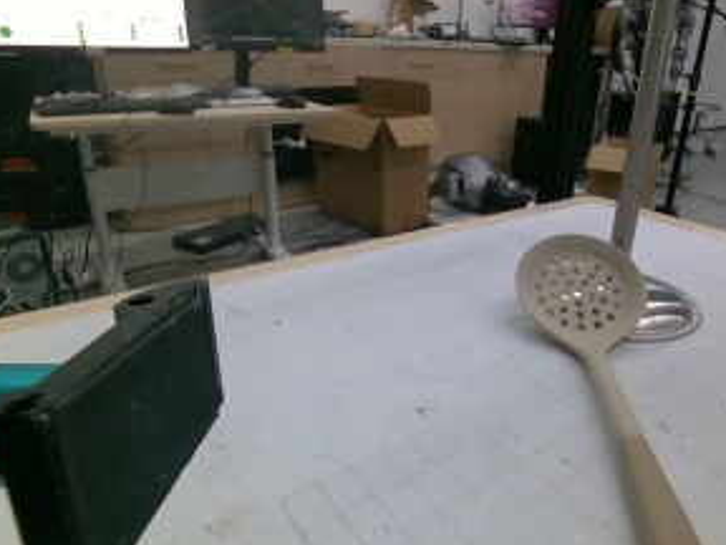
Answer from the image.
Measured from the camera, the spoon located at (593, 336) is 39 centimeters away.
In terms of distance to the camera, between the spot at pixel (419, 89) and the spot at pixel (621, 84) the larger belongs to the spot at pixel (621, 84).
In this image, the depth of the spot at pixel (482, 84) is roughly 312 centimeters.
